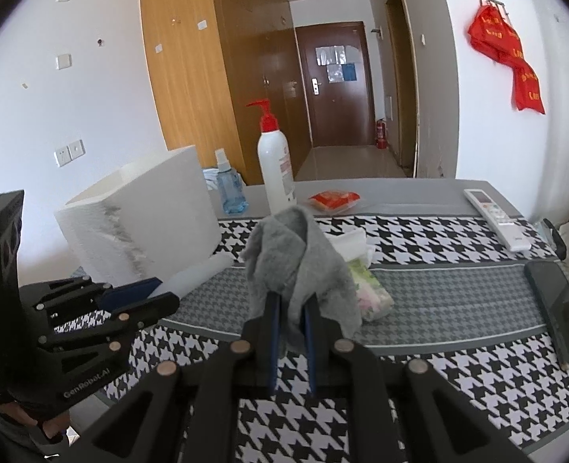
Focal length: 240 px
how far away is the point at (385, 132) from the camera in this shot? 10.4 feet
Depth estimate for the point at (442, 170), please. 4.2 feet
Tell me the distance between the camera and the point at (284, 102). 7.6 feet
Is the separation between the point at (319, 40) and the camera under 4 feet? No
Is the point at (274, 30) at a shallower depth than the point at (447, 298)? No
